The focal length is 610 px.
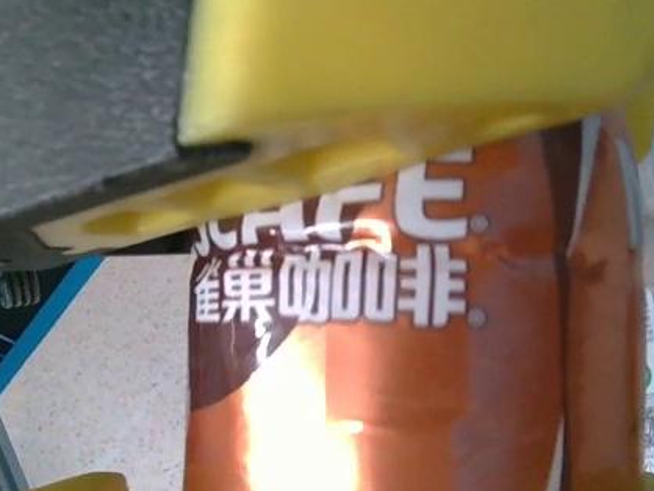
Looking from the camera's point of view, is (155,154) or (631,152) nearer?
(155,154)

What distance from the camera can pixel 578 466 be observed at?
0.203 ft

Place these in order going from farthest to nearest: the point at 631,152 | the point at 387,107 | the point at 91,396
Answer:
the point at 91,396
the point at 631,152
the point at 387,107

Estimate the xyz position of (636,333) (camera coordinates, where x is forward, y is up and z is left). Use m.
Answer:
(0.067, -0.010, -0.035)

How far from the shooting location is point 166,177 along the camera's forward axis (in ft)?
0.160

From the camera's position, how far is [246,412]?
6.6 centimetres

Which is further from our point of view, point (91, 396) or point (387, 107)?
point (91, 396)

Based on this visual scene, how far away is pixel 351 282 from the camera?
6.3 centimetres

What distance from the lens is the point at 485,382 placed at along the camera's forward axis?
60 mm

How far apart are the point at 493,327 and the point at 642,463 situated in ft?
0.092

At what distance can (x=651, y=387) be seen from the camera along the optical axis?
0.219m

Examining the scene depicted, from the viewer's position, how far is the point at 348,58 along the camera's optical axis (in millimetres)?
45

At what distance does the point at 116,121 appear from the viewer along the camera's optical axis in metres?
0.048

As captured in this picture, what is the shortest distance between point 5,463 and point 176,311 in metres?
0.216

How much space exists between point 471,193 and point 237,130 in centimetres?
2.7

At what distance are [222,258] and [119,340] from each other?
0.507 meters

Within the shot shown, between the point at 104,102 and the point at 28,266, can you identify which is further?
the point at 28,266

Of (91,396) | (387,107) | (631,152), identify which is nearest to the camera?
(387,107)

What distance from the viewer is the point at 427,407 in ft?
0.197

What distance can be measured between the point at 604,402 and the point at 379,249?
0.097ft

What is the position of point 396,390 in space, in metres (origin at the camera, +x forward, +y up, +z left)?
(0.060, -0.014, -0.007)

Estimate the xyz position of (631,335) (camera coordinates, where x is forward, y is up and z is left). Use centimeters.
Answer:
(6.7, -1.0, -3.4)
